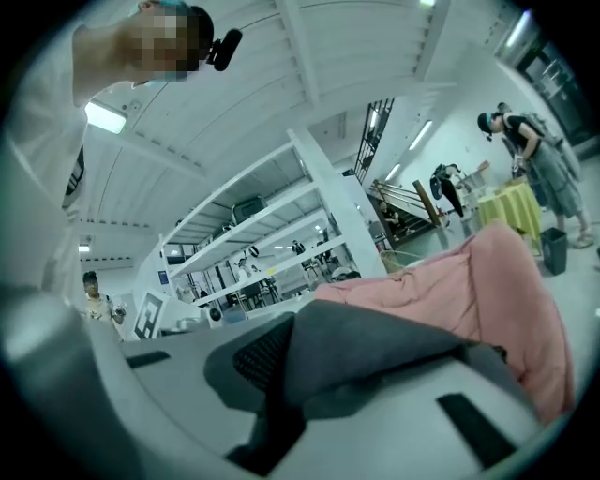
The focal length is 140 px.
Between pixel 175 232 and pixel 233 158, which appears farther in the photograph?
pixel 233 158

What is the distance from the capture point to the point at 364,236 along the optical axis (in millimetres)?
1249

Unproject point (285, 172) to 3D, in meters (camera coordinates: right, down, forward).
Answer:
(-0.168, -0.701, 1.343)

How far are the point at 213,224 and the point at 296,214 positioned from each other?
1.08 metres

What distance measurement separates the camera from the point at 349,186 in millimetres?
3146

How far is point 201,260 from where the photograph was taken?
1294mm

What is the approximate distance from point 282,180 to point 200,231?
1220mm

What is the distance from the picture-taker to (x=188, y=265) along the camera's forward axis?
1232 mm

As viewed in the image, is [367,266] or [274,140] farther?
[274,140]

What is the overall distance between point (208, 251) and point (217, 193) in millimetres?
534

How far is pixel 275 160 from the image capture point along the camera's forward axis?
1104mm

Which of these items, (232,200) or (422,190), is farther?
(422,190)

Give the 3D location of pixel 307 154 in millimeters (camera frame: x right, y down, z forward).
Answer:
(38, -668, 974)

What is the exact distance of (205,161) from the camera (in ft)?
5.61

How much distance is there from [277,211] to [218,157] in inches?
66.33

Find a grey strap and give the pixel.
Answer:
(375, 362)

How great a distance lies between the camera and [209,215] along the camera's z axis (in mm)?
1382

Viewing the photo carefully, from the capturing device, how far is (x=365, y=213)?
296.8 centimetres
